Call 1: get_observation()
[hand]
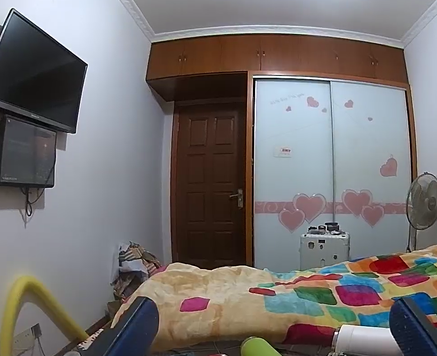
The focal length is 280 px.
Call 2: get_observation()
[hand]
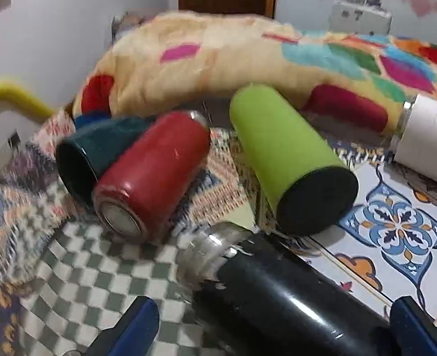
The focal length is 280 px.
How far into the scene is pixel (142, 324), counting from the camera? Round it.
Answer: 0.1m
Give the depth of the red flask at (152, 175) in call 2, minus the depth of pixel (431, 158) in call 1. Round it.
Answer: -1.6m
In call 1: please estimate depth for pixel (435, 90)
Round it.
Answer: 1.7m
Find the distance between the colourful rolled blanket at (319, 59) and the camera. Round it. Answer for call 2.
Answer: 0.5m
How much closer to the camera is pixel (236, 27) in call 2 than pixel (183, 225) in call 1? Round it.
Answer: 2.4m
